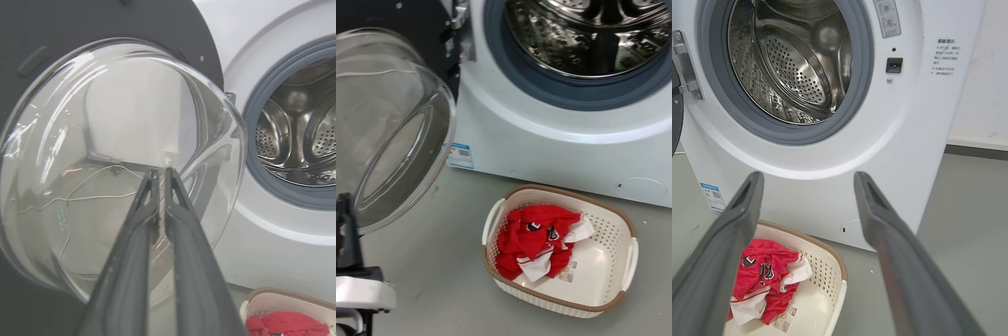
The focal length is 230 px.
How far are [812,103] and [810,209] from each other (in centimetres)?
43.4

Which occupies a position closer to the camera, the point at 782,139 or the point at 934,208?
the point at 782,139

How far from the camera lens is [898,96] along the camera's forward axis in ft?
1.29

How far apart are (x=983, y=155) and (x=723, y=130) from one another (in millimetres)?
1001

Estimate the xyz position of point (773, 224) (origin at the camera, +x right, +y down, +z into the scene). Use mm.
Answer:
(-155, 131, 521)

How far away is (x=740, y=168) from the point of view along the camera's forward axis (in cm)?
55.6

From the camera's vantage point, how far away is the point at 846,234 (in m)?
0.60

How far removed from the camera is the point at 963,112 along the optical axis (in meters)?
0.94

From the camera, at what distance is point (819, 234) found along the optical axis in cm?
63.5

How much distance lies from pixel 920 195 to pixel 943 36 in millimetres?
277

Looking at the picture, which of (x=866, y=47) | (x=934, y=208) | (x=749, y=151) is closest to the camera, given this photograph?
(x=866, y=47)

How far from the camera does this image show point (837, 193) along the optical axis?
0.53 metres

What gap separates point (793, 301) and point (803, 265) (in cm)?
9.7

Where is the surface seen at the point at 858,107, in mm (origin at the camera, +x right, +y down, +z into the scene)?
(32, -110, 424)

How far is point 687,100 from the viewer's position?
484mm

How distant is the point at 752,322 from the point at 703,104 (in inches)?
19.82

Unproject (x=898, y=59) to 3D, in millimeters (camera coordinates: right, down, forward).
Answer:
(87, -164, 362)

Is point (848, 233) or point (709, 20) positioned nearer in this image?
point (709, 20)

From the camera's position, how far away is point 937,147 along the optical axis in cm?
41.1

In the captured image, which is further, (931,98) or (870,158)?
(870,158)

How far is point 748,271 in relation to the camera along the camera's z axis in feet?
1.55

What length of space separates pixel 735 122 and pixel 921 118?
1.272ft

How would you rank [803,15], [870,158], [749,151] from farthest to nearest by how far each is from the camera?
1. [803,15]
2. [749,151]
3. [870,158]
